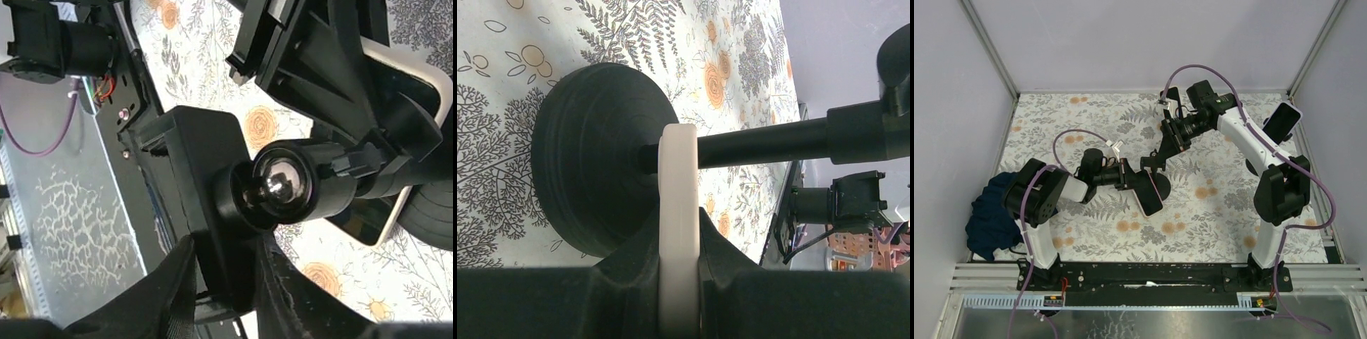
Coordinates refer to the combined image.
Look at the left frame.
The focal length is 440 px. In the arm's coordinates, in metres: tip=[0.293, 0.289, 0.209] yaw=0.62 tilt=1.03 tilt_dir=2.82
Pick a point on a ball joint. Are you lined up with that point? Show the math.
Ball joint: pixel (278, 183)
Where the gripper would land if lowered vertically: (433, 191)
Error right in the picture ≈ 0.026 m (measured parallel to the ground, though from here the point appears left of the landing spot)
Error up in the picture ≈ 0.022 m
Picture right, in the arm's axes = (cos(yaw), sin(yaw)) = (cos(0.62), sin(0.62)) = (0.814, 0.581)
Picture up, in the arm's axes = (-sin(yaw), cos(yaw)) = (-0.581, 0.814)
Move = error right × picture right + error up × picture up = 0.026 × (0.814, 0.581) + 0.022 × (-0.581, 0.814) = (0.008, 0.033) m
Goal = tip + move = (0.293, 0.289) + (0.008, 0.033) = (0.301, 0.322) m
Distance to move = √(0.008² + 0.033²) = 0.034 m
Lined up (within 0.02 m)? 0.034 ≥ 0.02, so no
